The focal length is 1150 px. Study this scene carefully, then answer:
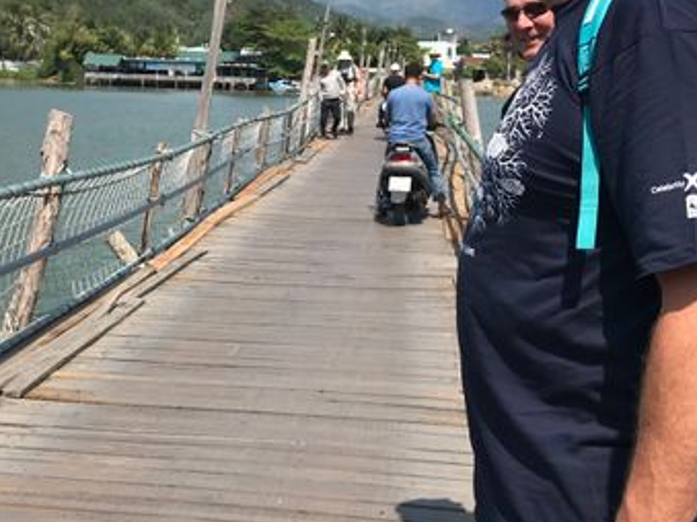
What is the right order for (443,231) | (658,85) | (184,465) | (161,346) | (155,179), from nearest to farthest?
(658,85) → (184,465) → (161,346) → (155,179) → (443,231)

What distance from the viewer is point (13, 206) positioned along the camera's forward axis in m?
7.18

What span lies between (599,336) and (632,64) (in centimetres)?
35

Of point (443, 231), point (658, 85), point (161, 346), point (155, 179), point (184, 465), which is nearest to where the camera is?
point (658, 85)

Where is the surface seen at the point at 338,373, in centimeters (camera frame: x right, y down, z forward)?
(-6, 61, 632)

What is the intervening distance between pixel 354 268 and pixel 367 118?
2575 centimetres

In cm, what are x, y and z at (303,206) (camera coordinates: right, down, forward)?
(-56, -66, 1405)

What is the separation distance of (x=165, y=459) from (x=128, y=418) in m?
0.60

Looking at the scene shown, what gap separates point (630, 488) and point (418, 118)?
11.4 meters

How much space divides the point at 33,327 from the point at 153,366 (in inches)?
40.2

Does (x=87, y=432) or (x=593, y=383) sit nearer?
(x=593, y=383)

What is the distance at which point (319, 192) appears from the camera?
15660 mm

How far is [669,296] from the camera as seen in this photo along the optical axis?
1427 millimetres

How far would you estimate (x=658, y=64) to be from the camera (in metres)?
1.41

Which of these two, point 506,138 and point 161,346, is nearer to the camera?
point 506,138

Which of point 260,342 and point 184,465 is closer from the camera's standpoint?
point 184,465

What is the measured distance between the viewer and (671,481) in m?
1.44

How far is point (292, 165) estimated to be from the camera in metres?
19.4

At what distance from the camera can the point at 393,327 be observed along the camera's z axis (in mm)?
7602

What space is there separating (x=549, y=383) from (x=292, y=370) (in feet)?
15.7

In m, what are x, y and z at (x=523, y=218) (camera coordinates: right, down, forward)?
(0.23, -0.06, 1.57)

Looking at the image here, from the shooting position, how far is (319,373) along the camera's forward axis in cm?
629

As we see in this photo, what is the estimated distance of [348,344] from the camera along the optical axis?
7046 mm
